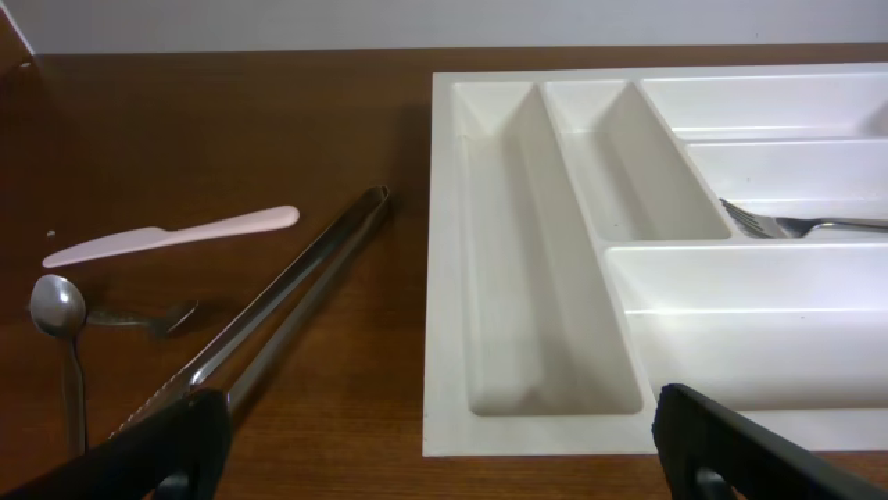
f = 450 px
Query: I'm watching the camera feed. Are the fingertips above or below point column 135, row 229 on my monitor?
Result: Below.
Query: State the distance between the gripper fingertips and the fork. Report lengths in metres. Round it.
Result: 0.33 m.
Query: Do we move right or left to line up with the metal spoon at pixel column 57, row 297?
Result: Left.
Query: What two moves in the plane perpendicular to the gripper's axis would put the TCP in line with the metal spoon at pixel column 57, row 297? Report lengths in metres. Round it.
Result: 0.23 m left / 0.07 m down.
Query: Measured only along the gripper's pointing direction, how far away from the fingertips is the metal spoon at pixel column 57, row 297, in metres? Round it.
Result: 0.16 m.
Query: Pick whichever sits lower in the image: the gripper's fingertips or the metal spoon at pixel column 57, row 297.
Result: The gripper's fingertips.
